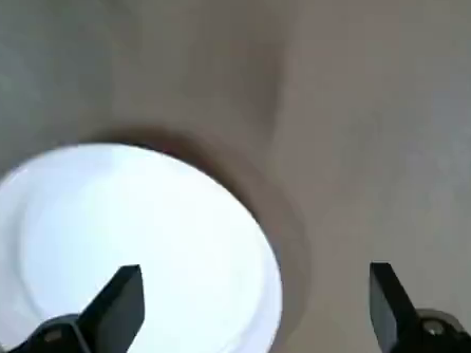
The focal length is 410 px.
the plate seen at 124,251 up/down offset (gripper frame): Down 3.4 cm.
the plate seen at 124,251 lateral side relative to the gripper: Left.
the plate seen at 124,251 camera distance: 25.2 cm.
